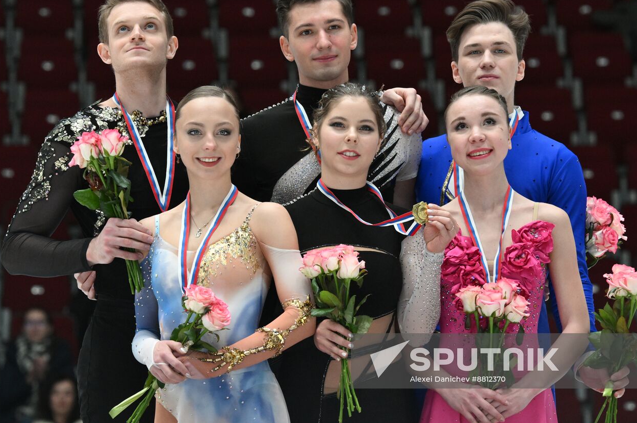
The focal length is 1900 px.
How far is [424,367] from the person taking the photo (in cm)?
555

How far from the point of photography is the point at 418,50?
14.8 meters

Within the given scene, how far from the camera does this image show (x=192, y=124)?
18.0 feet

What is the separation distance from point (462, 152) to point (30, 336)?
5411 mm

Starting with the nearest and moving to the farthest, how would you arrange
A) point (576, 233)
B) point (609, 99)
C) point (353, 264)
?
point (353, 264), point (576, 233), point (609, 99)

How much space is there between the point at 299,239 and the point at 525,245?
0.68 meters

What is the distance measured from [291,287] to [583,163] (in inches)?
317

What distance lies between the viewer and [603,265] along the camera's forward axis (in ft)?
38.9

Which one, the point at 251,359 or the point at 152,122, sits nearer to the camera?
the point at 251,359

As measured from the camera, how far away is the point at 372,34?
15538mm

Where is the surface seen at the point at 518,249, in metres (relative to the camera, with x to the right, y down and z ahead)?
(0.57, 0.11, 5.40)

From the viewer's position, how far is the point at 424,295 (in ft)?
17.8

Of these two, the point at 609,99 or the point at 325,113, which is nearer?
the point at 325,113

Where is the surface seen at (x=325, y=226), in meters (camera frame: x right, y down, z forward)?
(0.02, 0.05, 5.61)

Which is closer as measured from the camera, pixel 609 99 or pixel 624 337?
pixel 624 337

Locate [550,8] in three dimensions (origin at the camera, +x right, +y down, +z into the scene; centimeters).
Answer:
(203, -178, 1664)

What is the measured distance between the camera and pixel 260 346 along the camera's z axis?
5.12m

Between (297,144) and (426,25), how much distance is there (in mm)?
9717

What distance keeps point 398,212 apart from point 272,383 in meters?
0.76

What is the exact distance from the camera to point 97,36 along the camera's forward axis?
49.2ft

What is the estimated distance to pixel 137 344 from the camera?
5.30m

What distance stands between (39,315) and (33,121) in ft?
9.51

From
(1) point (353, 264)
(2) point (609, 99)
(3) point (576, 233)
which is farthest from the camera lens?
(2) point (609, 99)
